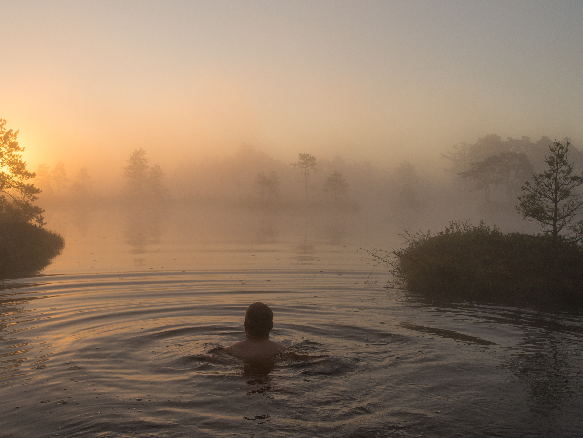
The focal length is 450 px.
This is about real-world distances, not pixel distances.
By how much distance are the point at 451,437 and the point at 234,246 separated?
3014cm

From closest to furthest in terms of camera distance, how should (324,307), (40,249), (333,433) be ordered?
(333,433), (324,307), (40,249)

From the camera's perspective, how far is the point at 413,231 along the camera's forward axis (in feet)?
192

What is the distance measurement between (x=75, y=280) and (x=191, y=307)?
25.2 feet

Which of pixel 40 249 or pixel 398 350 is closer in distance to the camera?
pixel 398 350

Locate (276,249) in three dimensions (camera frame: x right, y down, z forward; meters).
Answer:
(-1.15, 2.28, 33.35)

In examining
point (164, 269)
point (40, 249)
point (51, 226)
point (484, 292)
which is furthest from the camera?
point (51, 226)

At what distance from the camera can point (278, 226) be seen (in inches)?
2745

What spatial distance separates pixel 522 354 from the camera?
8.50m

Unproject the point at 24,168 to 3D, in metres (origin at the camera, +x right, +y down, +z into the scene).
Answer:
(-24.39, -4.57, 40.39)

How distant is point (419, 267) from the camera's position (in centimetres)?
1780

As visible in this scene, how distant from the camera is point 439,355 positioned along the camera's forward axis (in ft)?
27.6

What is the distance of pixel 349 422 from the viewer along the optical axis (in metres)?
5.54

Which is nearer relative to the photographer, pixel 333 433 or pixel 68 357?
pixel 333 433

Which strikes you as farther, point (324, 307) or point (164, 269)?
point (164, 269)

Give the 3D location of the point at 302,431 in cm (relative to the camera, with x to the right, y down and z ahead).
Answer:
(13, 252, 528)

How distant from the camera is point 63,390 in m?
6.55

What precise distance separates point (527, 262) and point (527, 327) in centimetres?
699

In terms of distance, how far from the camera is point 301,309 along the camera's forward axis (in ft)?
41.6

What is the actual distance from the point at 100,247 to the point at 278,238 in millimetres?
18149

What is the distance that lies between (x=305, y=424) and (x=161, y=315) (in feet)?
23.8

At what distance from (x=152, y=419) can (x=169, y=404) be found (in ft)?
1.64

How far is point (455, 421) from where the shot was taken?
18.4ft
